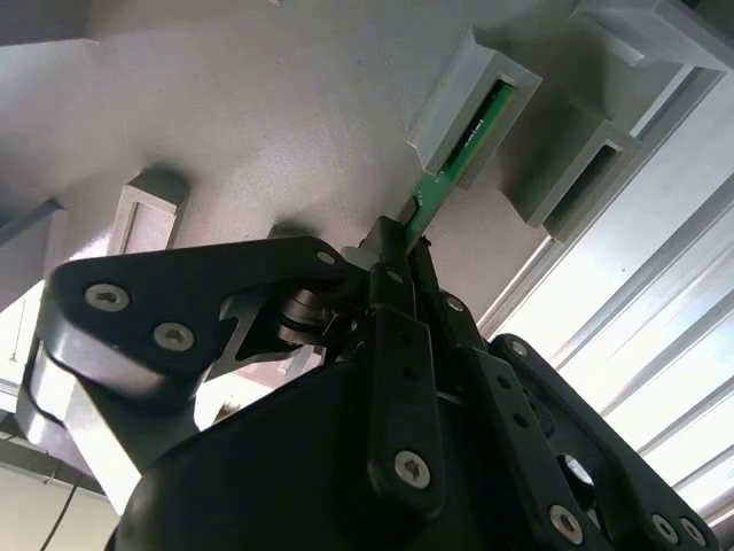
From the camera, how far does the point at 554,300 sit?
0.607 feet

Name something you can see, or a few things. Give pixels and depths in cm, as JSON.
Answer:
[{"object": "holder tray", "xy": [449, 106], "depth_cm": 12.5}]

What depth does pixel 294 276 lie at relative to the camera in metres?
0.105

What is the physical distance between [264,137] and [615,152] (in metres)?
0.104

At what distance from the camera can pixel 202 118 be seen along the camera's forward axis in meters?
0.143

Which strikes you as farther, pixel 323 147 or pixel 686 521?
pixel 323 147

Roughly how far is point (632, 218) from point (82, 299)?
6.81 inches

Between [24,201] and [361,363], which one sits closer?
[361,363]

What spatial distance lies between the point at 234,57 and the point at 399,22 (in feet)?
0.162

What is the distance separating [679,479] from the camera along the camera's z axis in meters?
0.244

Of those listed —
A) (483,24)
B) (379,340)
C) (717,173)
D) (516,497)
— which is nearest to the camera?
(516,497)

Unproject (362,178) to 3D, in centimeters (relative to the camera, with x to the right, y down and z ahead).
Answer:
(-0.1, -3.1, 15.3)

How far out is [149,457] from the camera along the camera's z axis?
6.7 centimetres

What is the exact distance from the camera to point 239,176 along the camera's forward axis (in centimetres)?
15.2

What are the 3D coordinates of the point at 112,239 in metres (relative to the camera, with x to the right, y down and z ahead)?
(-0.085, -0.011, 0.152)

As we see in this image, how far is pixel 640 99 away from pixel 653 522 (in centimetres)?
11.9

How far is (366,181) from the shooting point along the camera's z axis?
0.503ft

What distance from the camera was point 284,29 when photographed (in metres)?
0.130
